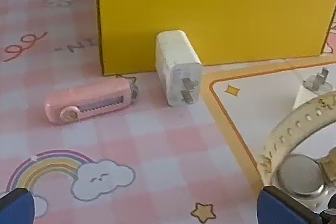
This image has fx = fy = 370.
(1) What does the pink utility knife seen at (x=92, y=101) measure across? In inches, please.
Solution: ~1 inch
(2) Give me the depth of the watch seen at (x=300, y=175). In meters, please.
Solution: ~0.24 meters
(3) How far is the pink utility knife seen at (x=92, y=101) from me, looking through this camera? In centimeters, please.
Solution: ~29 centimeters
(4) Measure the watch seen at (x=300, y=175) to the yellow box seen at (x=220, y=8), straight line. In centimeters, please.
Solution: ~16 centimeters
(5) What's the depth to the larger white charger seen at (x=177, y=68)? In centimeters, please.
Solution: ~29 centimeters
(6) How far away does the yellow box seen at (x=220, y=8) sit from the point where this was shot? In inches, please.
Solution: ~12 inches
